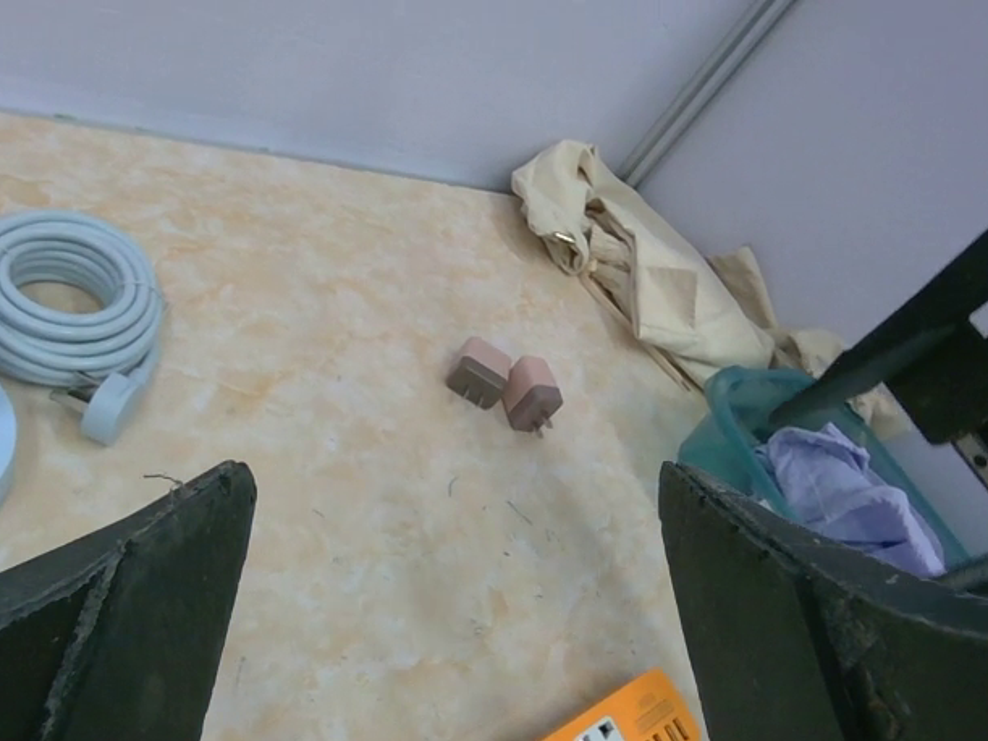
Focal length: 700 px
Give the along-axis distance from the fingertip plane to the orange power strip. Report lengths in millimeters. Leave out the unit.
21
Left/right offset of the orange power strip with respect to the end effector, in millimeters? Leave out the unit. Positive means right.
100
